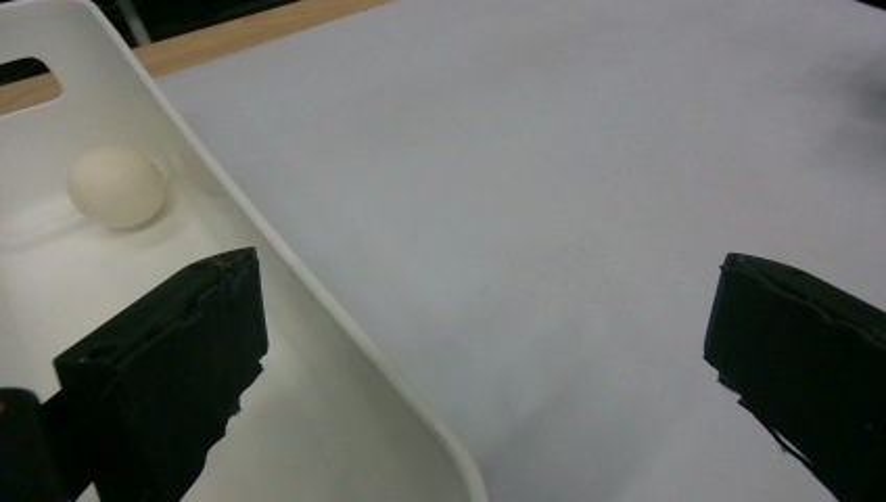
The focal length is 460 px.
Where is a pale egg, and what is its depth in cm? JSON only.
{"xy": [118, 187], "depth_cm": 22.1}
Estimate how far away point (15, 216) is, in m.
0.23
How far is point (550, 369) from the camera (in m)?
0.20
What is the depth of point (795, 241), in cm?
24.9
